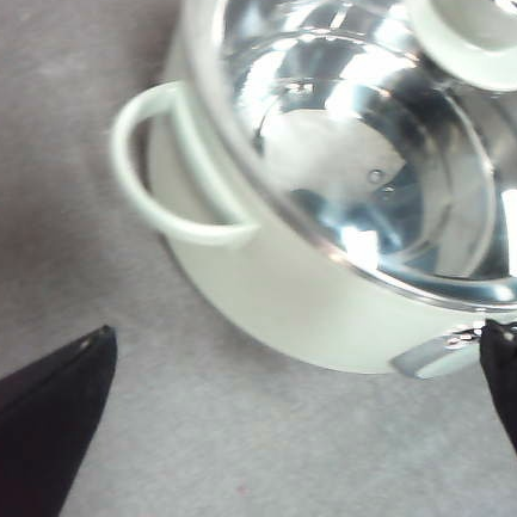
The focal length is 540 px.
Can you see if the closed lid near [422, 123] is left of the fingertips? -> no
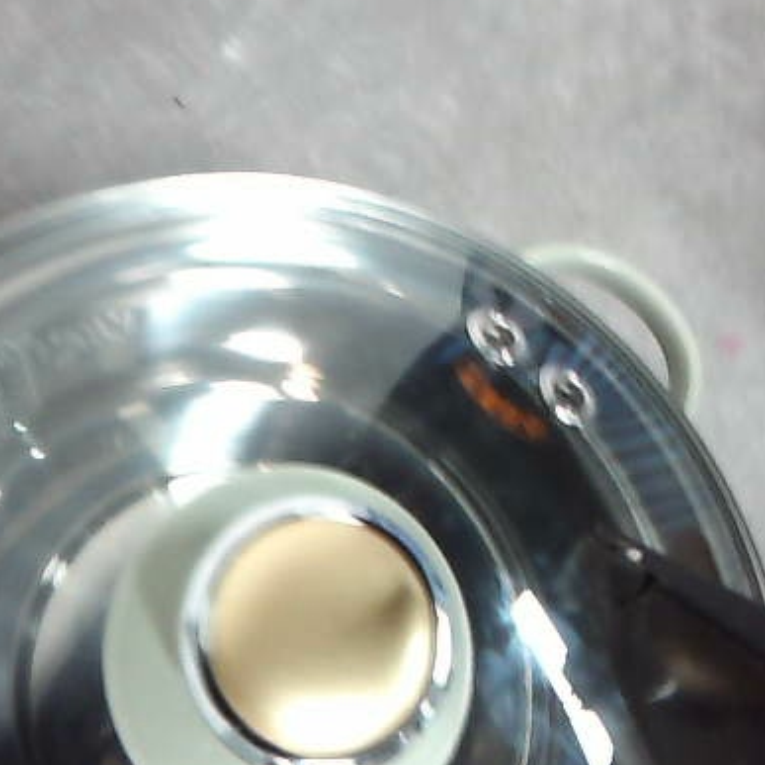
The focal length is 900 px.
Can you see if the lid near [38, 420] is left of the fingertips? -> yes
